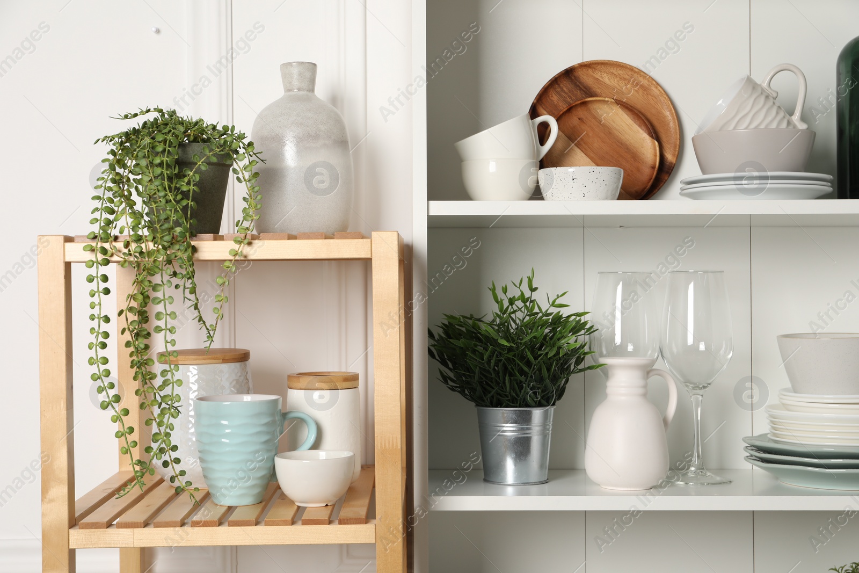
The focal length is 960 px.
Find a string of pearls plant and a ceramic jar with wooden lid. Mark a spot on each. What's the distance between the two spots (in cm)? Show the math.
String of pearls plant: pixel (157, 266), depth: about 90.2 cm
Ceramic jar with wooden lid: pixel (199, 386), depth: about 98.3 cm
Gap in the image plane: about 12.4 cm
Depth gap = 98.3 - 90.2 = 8.1 cm
Straight-line distance = sqrt(gap in the image plane^2 + depth gap^2) = sqrt(12.4^2 + 8.1^2) = 14.8 cm
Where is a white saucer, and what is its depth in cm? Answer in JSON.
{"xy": [761, 195], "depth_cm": 99.2}
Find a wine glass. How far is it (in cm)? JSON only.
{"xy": [697, 346], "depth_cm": 102.2}
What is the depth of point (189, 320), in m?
1.142
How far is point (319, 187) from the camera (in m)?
1.010
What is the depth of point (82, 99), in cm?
114.3
